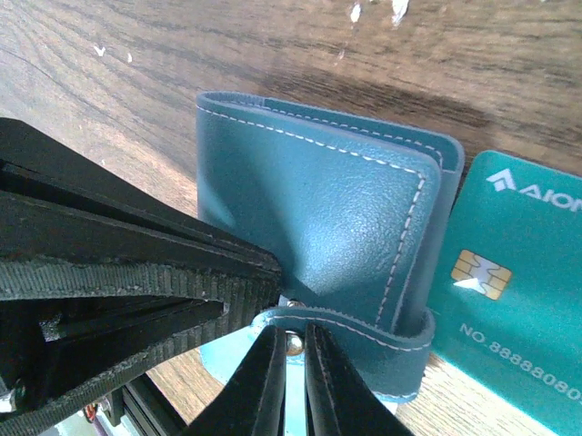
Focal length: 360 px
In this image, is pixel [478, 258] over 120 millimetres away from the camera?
No

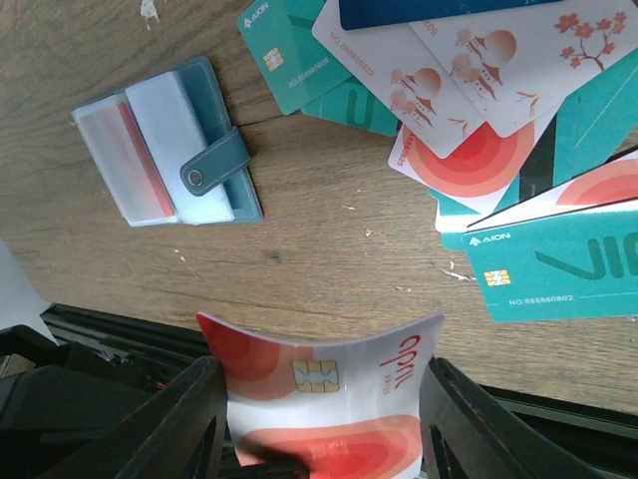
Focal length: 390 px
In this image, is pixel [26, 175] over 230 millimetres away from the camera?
Yes

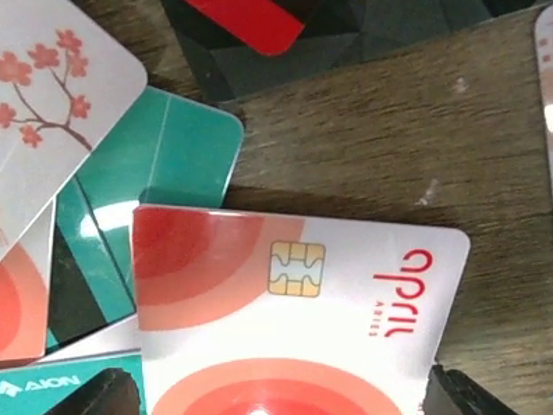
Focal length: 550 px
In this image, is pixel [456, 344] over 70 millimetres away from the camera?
Yes

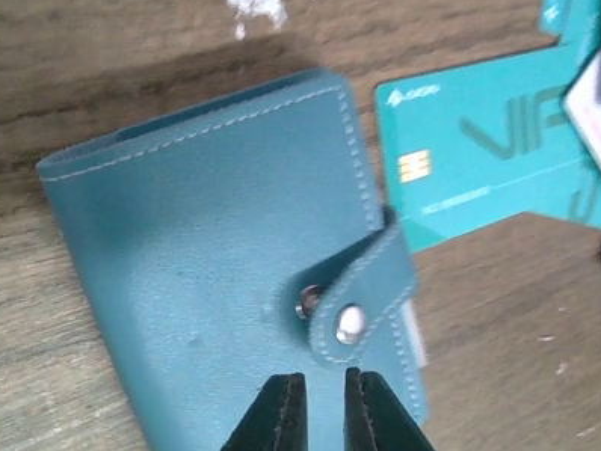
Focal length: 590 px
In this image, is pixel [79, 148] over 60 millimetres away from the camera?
Yes

